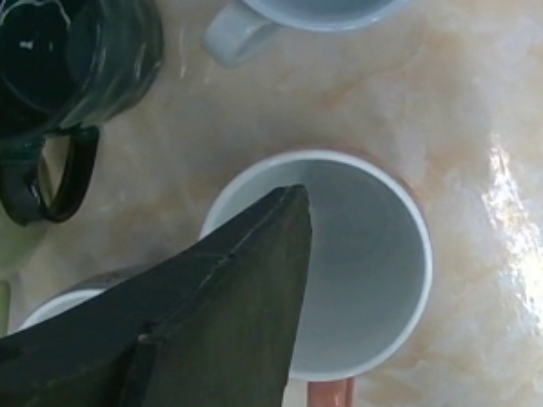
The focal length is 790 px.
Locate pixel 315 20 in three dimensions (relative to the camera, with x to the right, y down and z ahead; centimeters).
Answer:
(1.5, -6.4, 27.3)

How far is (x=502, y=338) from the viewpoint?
1.220 feet

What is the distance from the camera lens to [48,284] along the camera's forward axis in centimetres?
41.0

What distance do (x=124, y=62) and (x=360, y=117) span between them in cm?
10.8

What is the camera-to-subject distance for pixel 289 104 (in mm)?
375

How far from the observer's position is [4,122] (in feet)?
1.16

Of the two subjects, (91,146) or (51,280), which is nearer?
(91,146)

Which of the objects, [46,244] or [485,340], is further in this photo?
[46,244]

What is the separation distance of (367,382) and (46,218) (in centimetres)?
16.3

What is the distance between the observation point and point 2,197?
32.8cm

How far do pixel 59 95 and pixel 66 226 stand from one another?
62 millimetres

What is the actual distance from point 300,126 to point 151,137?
0.07 meters

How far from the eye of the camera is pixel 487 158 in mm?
360

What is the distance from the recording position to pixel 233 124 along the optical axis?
381mm

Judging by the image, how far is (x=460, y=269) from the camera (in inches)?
14.59

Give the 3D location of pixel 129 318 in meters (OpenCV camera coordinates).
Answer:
(-0.015, 0.012, 0.093)

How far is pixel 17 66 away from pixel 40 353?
328 mm

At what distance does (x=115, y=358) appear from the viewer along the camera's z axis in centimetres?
8.0

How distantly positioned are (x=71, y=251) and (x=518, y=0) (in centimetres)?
24.2

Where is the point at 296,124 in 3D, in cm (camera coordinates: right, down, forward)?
(1.3, -3.7, 37.5)
